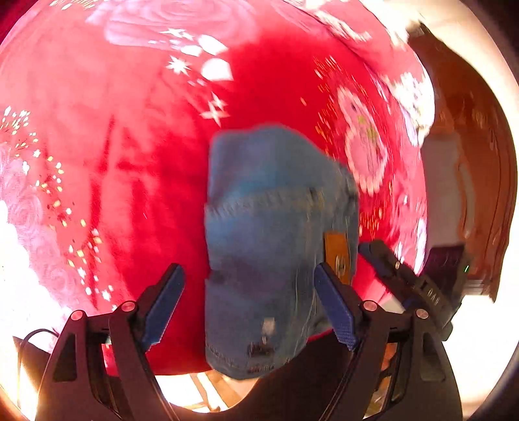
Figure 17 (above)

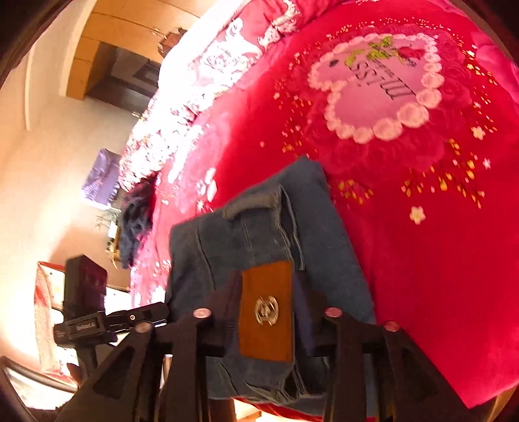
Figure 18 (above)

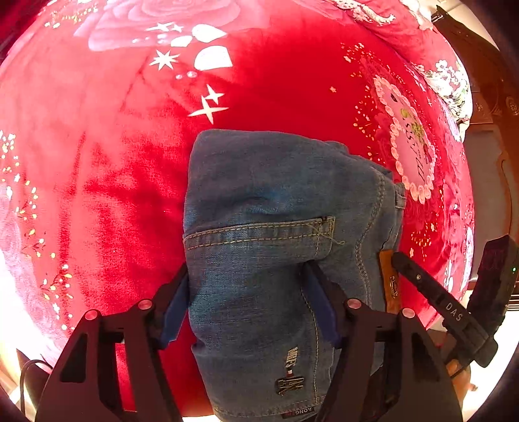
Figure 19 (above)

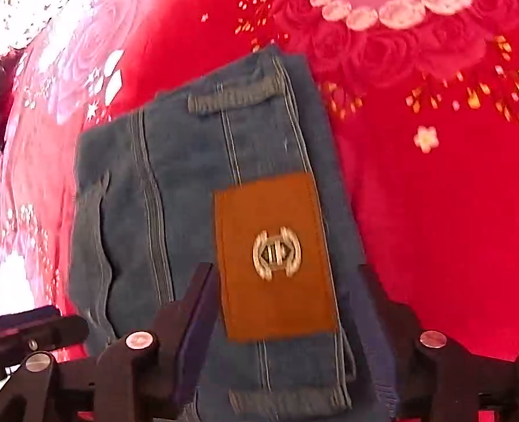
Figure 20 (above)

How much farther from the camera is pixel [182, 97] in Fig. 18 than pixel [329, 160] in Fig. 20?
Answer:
0.348m
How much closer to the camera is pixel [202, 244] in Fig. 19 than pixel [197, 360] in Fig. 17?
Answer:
0.060m
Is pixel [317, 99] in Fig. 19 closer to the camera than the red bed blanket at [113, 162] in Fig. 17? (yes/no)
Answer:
No
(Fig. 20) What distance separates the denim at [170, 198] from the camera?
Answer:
0.199m
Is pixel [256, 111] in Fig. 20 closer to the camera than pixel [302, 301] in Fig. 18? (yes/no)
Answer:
No
